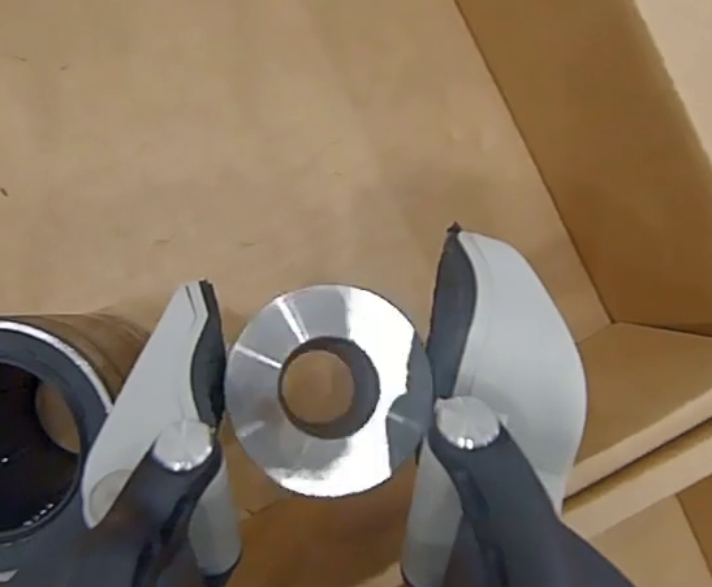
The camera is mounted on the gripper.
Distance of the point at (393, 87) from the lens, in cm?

Approx. 19.3 cm.

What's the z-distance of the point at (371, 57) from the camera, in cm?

Approx. 19.2 cm.

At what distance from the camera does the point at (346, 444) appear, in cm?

Approx. 10.6 cm.

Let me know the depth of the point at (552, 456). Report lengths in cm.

Approx. 9.6 cm.

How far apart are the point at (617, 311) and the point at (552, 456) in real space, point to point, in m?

Approx. 0.110 m.

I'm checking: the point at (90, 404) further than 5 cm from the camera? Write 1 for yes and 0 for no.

1

